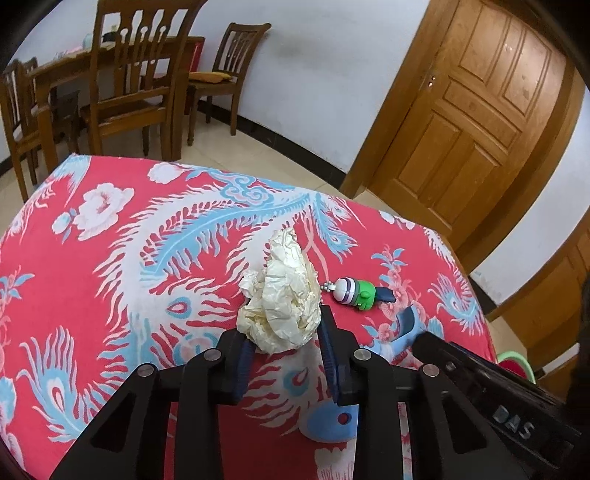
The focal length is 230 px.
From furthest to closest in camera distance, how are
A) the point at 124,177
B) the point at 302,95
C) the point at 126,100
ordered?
the point at 302,95 > the point at 126,100 > the point at 124,177

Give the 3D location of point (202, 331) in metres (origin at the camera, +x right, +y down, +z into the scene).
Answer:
(-0.051, 0.046, 0.120)

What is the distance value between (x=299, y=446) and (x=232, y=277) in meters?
0.115

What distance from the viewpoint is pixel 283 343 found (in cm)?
10.0

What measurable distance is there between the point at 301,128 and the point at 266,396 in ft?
4.979

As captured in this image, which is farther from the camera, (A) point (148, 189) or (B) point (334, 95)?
(B) point (334, 95)

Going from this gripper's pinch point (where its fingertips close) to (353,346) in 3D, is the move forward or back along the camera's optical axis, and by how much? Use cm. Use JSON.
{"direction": "back", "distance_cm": 4.6}

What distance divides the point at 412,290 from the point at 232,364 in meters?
0.186

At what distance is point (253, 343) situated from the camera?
9.9cm

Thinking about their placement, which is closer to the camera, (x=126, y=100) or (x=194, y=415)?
(x=194, y=415)

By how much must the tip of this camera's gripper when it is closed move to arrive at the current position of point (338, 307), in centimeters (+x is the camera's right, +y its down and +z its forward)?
(3.6, 0.5, 3.0)

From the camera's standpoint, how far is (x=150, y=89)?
582mm

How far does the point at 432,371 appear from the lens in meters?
0.062

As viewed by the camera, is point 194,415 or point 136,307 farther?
point 136,307

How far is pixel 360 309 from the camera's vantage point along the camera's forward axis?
157 mm

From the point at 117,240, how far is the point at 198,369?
0.428 ft

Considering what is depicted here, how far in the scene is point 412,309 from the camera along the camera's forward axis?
0.519 ft

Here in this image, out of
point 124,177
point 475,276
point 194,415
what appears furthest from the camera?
point 475,276

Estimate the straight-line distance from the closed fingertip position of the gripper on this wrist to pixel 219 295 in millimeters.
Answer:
46

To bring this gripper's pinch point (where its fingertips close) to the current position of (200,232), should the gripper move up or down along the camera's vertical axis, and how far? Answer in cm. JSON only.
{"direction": "up", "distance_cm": 5.0}

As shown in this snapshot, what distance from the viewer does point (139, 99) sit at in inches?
22.50

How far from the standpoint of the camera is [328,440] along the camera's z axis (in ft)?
0.313

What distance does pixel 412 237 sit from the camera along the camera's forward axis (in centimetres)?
26.1

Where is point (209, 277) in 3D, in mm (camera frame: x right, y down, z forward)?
(-53, 17, 145)

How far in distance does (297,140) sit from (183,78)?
856mm

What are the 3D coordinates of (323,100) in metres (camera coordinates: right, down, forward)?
(0.205, -0.915, 1.141)

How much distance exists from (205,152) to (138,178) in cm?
131.1
